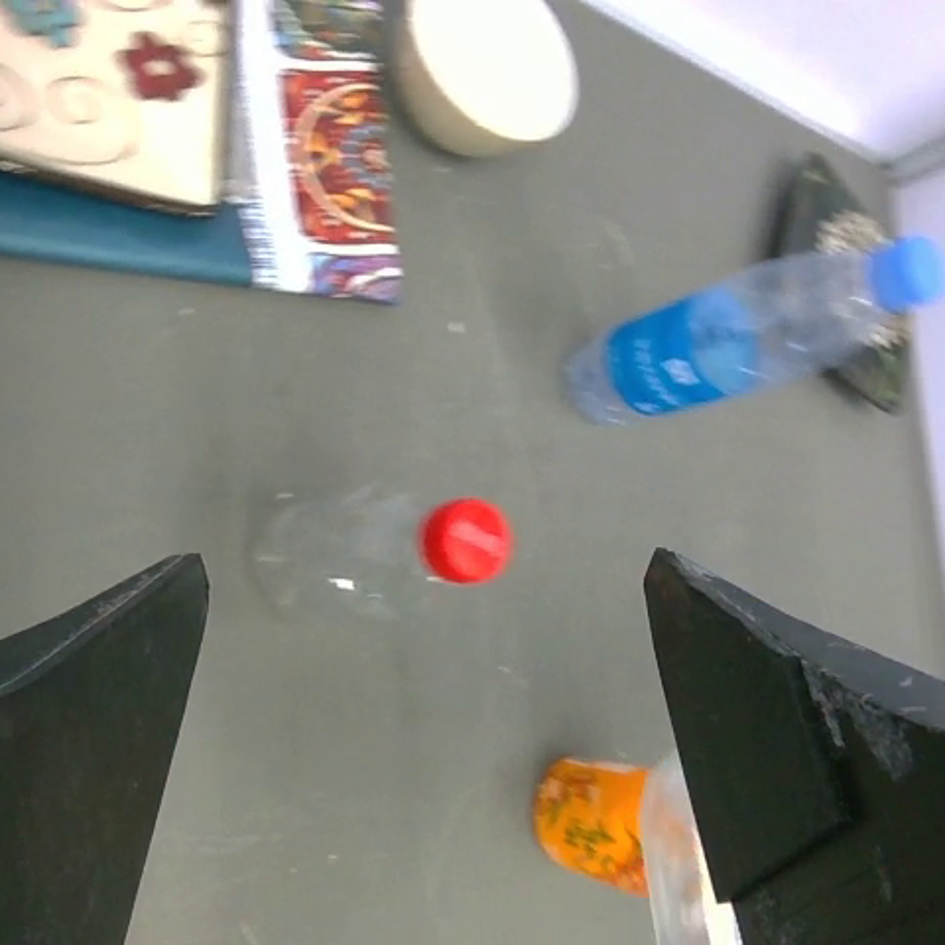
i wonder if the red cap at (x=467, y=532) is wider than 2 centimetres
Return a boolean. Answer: True
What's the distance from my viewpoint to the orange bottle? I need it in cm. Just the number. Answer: 41.8
